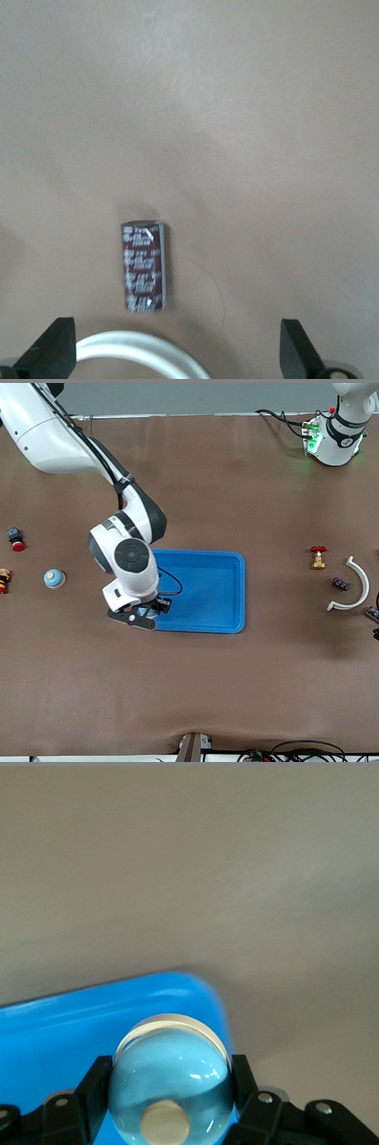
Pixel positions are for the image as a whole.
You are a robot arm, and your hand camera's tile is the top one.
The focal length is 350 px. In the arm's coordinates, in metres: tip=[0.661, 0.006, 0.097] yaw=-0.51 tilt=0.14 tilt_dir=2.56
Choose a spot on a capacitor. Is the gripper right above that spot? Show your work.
Capacitor: at (143, 267)
Spot straight below the gripper: (203, 278)
Error right in the image ≈ -0.038 m
Error up in the image ≈ 0.015 m
Image right, in the arm's axes = (cos(yaw), sin(yaw)) = (cos(-0.51), sin(-0.51)) = (0.873, -0.488)
Image up, in the arm's axes = (-sin(yaw), cos(yaw)) = (0.488, 0.873)
Move = error right × image right + error up × image up = -0.038 × (0.873, -0.488) + 0.015 × (0.488, 0.873) = (-0.026, 0.032) m
New position = tip + move = (0.661, 0.006) + (-0.026, 0.032) = (0.635, 0.038) m
Distance to move = √((-0.026)² + 0.032²) = 0.041 m
Lined up (within 0.02 m)? 0.041 ≥ 0.02, so no
